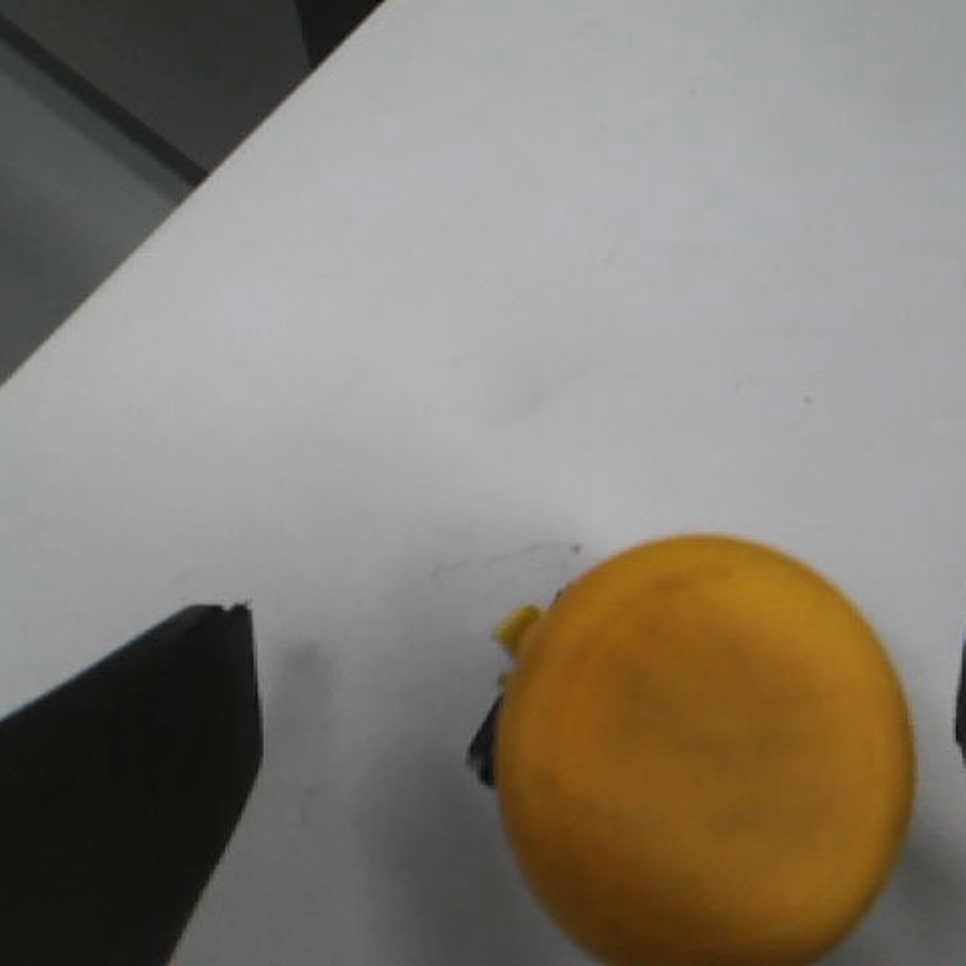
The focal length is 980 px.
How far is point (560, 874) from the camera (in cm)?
8.6
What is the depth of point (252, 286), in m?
0.174
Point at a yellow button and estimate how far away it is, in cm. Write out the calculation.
Pixel: (703, 743)
Edge pixels: (498, 751), (912, 751)
Apparent span = 912 - 498 = 414 px
Physical span ≈ 3.8 cm
Distance from the camera = focal length * physical span / apparent span = 980 * 3.8 / 414 = 9.0 cm
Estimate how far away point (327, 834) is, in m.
0.152
